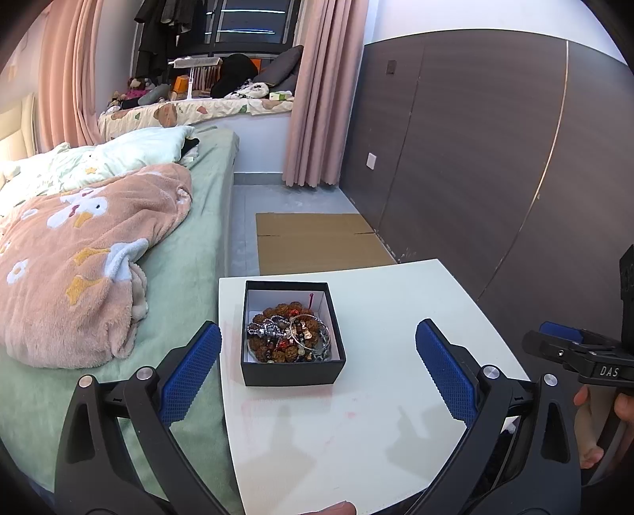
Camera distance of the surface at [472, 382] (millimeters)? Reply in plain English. The depth of the surface at [472, 382] is 60 millimeters.
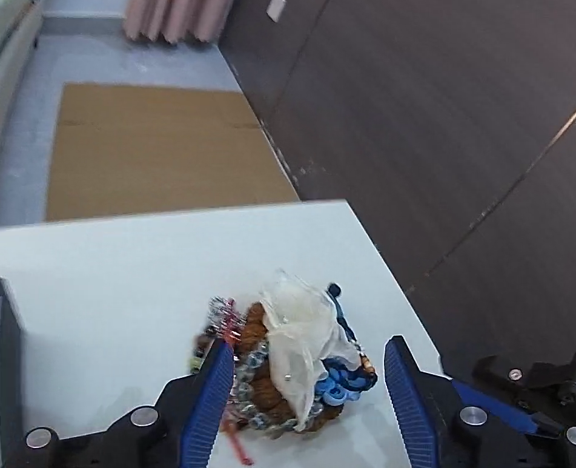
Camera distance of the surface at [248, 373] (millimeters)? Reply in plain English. The depth of the surface at [248, 373] is 191 millimeters.
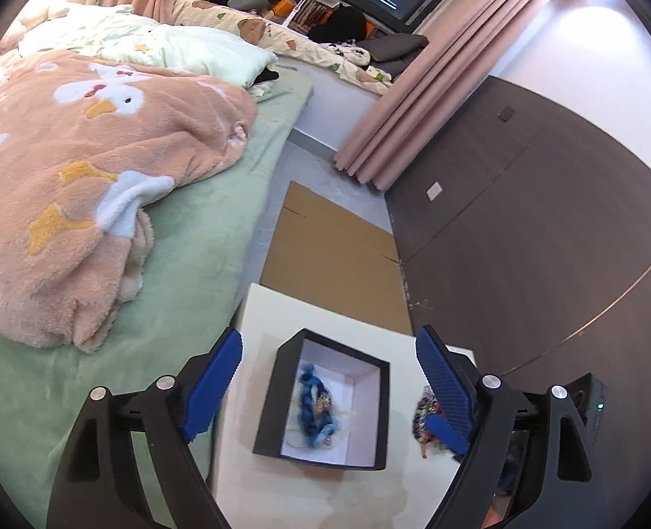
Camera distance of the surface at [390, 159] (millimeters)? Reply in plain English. The depth of the surface at [390, 159] is 1585 millimeters.
